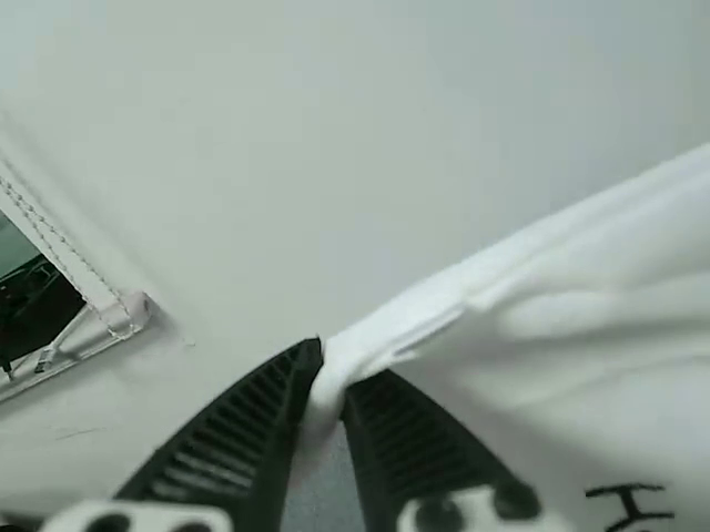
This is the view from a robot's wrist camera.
The camera depth at the spot at pixel (103, 60) is 33.2 cm.
The camera depth at the spot at pixel (379, 176) is 36.5 cm.
The camera depth at the spot at pixel (104, 121) is 35.3 cm.
The camera depth at the spot at pixel (456, 153) is 35.4 cm.
The camera depth at the spot at pixel (528, 32) is 31.4 cm.
The camera depth at the spot at pixel (145, 134) is 35.7 cm.
The spot at pixel (115, 41) sits 32.5 cm from the camera.
Taking depth into account, the spot at pixel (379, 176) and the spot at pixel (115, 41) are 19.5 cm apart.
